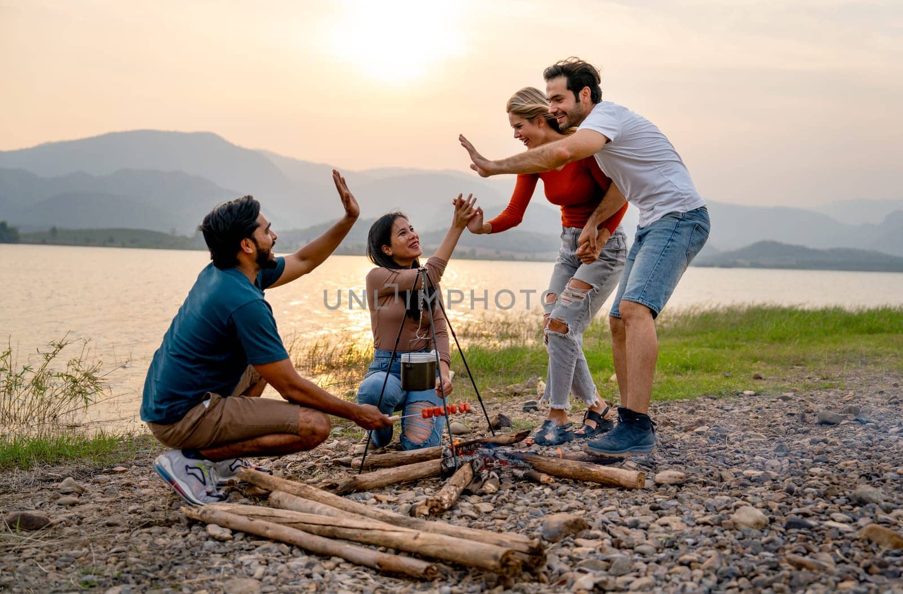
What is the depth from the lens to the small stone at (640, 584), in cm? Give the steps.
Edge pixels: (628, 587), (655, 581)
Physical span across the line of sight ~ 12.1 cm
Span in pixels = sqrt((655 - 628)**2 + (587 - 581)**2) = 28 px
Focal length ~ 670 px
Distance from the camera = focal length * physical span / span in pixels = 670 * 12.1 / 28 = 289.5 cm
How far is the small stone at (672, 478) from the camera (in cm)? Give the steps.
Edge pixels: (654, 477), (686, 478)
Physical span across the line of sight ~ 21.0 cm
Span in pixels = sqrt((686 - 654)**2 + (478 - 477)**2) = 32 px
Distance from the camera = focal length * physical span / span in pixels = 670 * 21.0 / 32 = 439.7 cm
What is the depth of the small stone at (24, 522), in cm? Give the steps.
Edge pixels: (3, 521), (50, 521)
Physical span across the line of sight ~ 28.5 cm
Span in pixels = 50 - 3 = 47 px
Distance from the camera = focal length * physical span / span in pixels = 670 * 28.5 / 47 = 406.3 cm
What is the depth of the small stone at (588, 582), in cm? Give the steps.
Edge pixels: (591, 573), (576, 593)
Physical span across the line of sight ~ 11.6 cm
Span in pixels = sqrt((591 - 576)**2 + (593 - 573)**2) = 25 px
Distance from the camera = focal length * physical span / span in pixels = 670 * 11.6 / 25 = 310.9 cm
